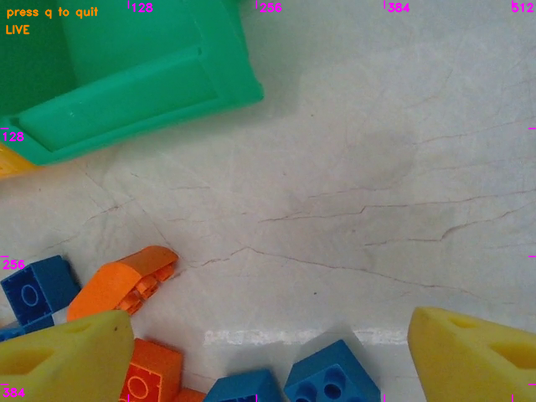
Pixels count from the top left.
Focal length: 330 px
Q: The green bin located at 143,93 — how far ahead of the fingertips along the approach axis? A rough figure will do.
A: 0.06 m
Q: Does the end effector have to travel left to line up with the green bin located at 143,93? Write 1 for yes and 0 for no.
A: 1
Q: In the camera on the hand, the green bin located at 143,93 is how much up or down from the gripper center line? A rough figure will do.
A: Up 0.05 m
